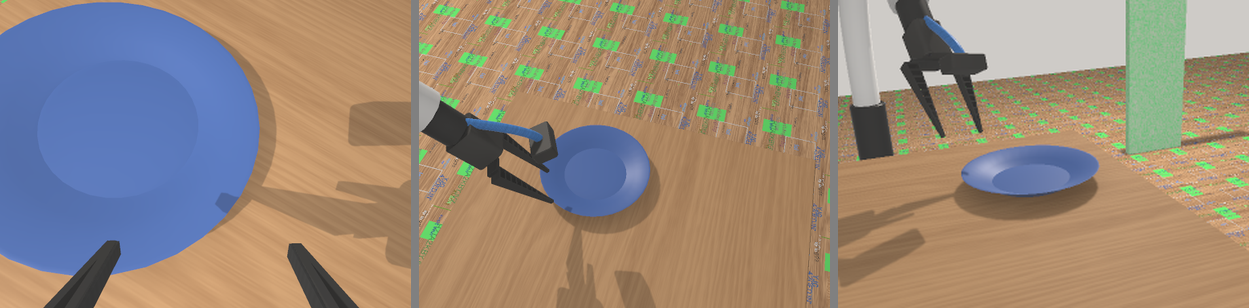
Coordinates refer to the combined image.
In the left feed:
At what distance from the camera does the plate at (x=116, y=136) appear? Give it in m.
Approx. 0.165 m
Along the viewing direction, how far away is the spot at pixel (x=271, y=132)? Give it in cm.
Approx. 19.1 cm
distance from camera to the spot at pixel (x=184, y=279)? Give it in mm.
Approx. 143 mm
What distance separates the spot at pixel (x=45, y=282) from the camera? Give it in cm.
Approx. 13.1 cm
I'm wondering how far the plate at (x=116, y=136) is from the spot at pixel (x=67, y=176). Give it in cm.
Approx. 4.2 cm
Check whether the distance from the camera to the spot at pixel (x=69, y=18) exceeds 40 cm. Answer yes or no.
No
